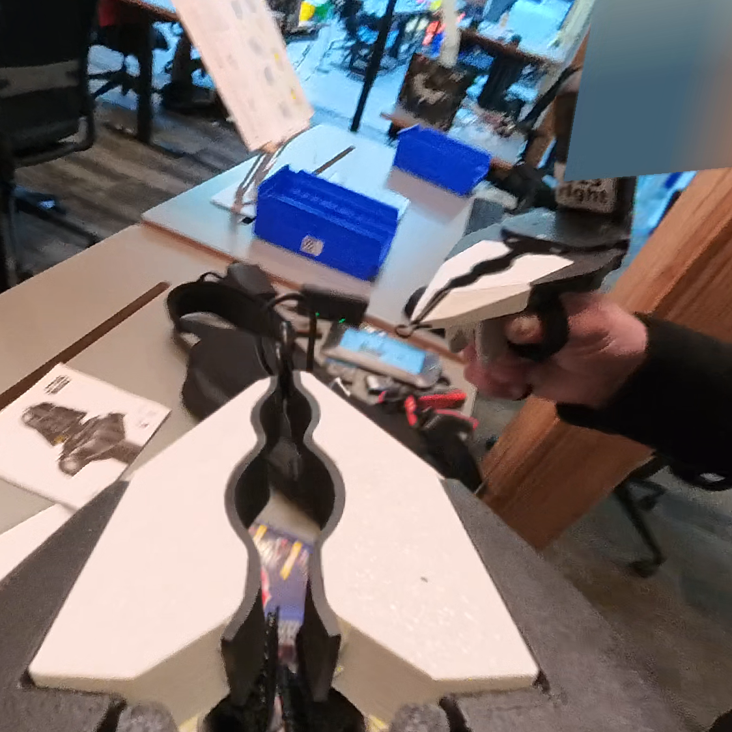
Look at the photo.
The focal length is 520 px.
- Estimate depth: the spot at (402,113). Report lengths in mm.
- 3164 millimeters.
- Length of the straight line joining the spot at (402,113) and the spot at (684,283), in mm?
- 2667 millimeters.
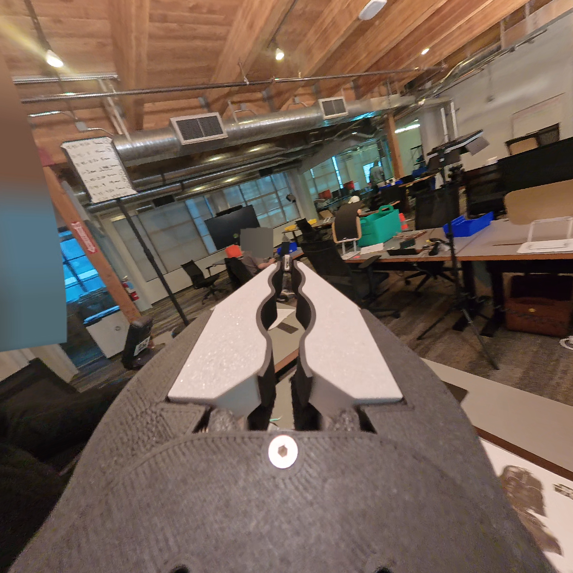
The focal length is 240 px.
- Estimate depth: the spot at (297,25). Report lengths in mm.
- 3135 millimeters.
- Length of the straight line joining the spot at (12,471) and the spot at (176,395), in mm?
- 433 millimeters.
